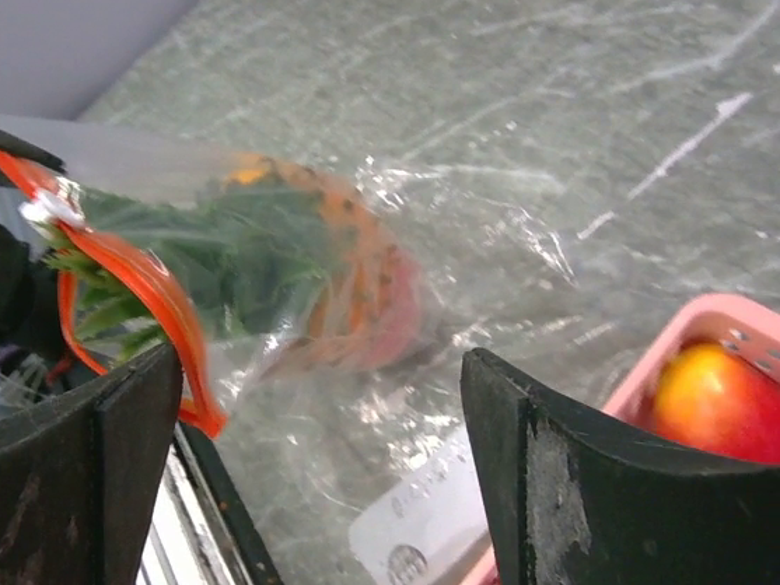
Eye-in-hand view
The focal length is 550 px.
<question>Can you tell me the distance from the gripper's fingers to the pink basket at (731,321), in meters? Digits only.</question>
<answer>0.191</answer>
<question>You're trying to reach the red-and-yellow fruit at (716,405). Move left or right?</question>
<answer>right</answer>
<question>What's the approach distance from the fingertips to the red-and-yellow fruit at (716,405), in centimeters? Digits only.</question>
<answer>3.0</answer>
